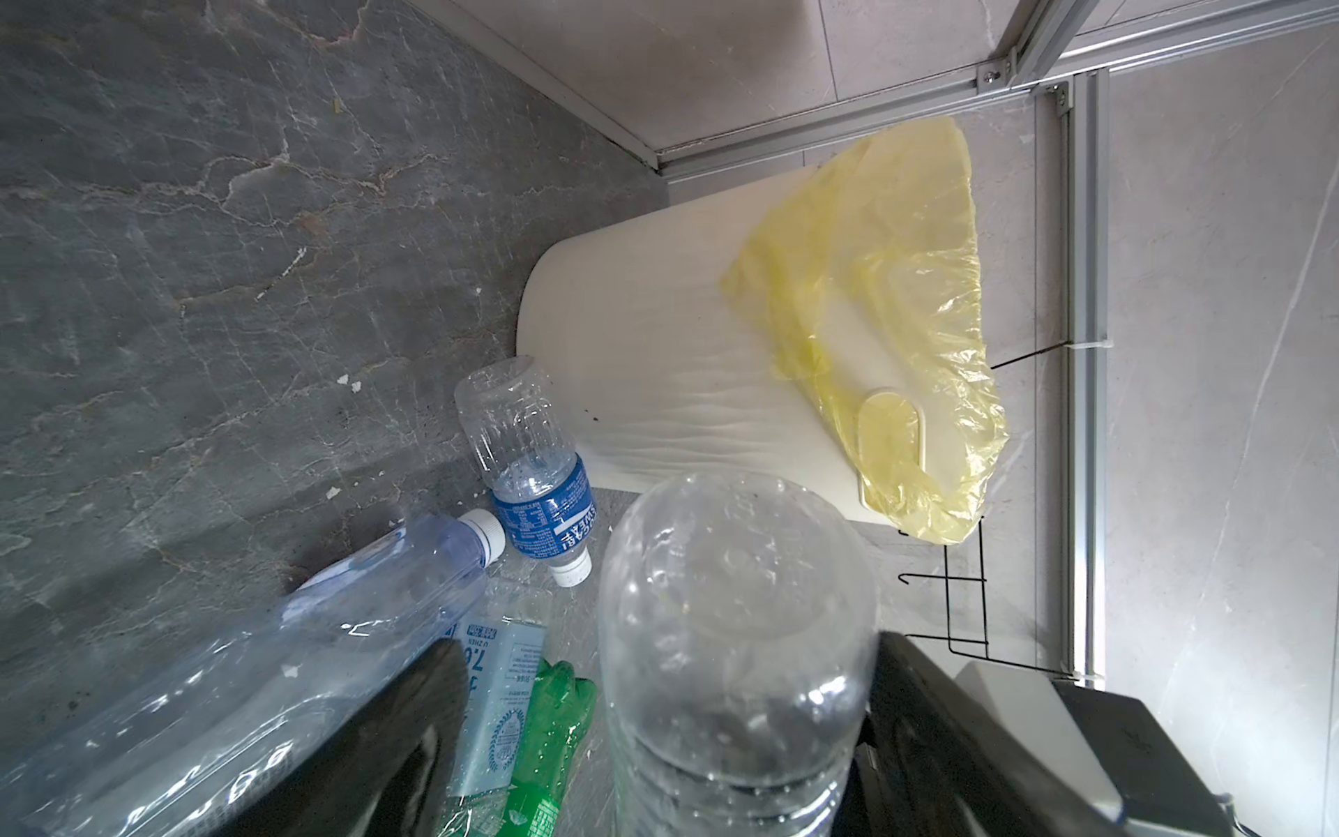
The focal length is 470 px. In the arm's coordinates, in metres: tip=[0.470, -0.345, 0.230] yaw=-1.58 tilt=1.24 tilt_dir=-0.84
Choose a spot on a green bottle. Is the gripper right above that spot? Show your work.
Green bottle: at (565, 695)
Spot straight below the gripper: (665, 666)
Gap right in the picture ≈ 0.204 m (as if seen from straight overhead; perspective puts the point's pixel left of the landing spot)
Gap up in the picture ≈ -0.088 m
Picture right, in the arm's axes = (cos(yaw), sin(yaw)) = (cos(-1.58), sin(-1.58)) = (-0.009, -1.000)
Picture up, in the arm's axes = (-sin(yaw), cos(yaw)) = (1.000, -0.009)
Move = gap right × picture right + gap up × picture up = 0.204 × (-0.009, -1.000) + (-0.088) × (1.000, -0.009) = (-0.090, -0.203) m
Goal = tip + move = (0.470, -0.345) + (-0.090, -0.203) = (0.380, -0.548) m
Length of the move = √((-0.090)² + (-0.203)²) = 0.222 m
Lined up (within 0.02 m)? 0.222 ≥ 0.02, so no
